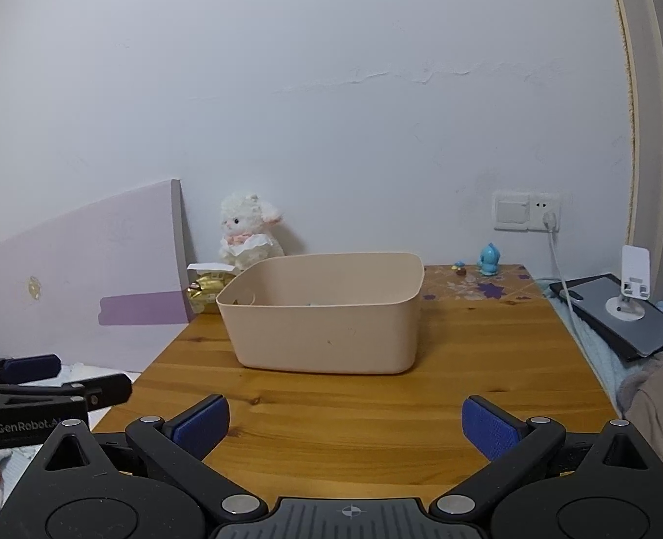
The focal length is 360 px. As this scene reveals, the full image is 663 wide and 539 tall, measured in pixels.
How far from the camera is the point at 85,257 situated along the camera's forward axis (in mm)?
965

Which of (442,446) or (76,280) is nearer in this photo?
(442,446)

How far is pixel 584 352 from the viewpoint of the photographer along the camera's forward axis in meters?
0.548

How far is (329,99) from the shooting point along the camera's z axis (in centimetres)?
77.1

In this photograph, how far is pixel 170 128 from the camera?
858 mm

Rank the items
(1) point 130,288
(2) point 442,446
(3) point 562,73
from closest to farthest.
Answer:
(2) point 442,446, (3) point 562,73, (1) point 130,288

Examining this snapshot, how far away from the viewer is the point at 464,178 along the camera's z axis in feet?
2.541

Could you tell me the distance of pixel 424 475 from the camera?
1.034ft

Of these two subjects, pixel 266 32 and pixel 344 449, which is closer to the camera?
pixel 344 449

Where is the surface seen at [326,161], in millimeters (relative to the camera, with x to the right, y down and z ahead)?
(-13, -250, 824)

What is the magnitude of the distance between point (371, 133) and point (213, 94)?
0.406 metres

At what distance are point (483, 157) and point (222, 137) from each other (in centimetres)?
61.9

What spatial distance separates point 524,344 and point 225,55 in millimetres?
896

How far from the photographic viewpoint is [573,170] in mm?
704

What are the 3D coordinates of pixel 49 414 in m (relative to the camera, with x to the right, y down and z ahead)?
(-0.129, 0.059, 0.118)

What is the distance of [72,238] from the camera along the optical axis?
96.8 cm

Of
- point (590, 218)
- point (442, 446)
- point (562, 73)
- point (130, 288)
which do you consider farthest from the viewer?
point (130, 288)

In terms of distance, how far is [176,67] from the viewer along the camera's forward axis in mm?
795

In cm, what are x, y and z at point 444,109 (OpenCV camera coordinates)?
(24.2, -36.0, 73.0)

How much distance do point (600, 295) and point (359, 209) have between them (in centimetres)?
60.0

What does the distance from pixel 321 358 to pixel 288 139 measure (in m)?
0.551

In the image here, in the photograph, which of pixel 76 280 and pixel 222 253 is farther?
pixel 76 280

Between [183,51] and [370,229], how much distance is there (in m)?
0.685
